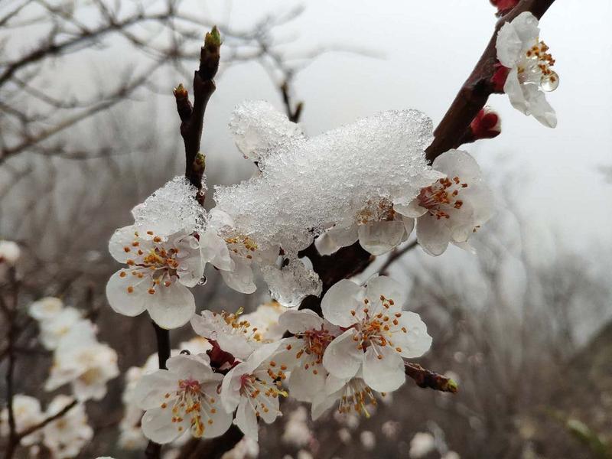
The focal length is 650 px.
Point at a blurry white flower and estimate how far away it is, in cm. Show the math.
Position in the image: (528, 68)
Endpoints: (515, 17), (542, 123)
Apparent size = √((542 - 515)² + (123 - 17)²) = 109 px
Physical size ≈ 2.6 cm
Depth = focal length · physical size / apparent size = 650 · 2.6 / 109 = 15.5 cm
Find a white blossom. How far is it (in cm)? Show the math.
Position in the image: (372, 333)
Endpoints: (350, 281), (393, 389)
Apparent size = √((393 - 350)² + (389 - 281)²) = 116 px
Physical size ≈ 2.9 cm
Depth = focal length · physical size / apparent size = 650 · 2.9 / 116 = 16.2 cm
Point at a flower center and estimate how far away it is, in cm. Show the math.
Position in the image: (151, 262)
Endpoints: (131, 242), (172, 280)
Apparent size = √((172 - 131)² + (280 - 242)²) = 56 px
Physical size ≈ 1.3 cm
Depth = focal length · physical size / apparent size = 650 · 1.3 / 56 = 15.1 cm
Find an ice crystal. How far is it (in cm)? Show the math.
Position in the image: (323, 174)
Endpoints: (218, 206), (429, 141)
Apparent size = √((429 - 218)² + (206 - 141)²) = 221 px
Physical size ≈ 5.1 cm
Depth = focal length · physical size / apparent size = 650 · 5.1 / 221 = 15.0 cm
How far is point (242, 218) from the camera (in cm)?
14.7
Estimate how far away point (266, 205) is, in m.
0.15
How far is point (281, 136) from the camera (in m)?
0.16
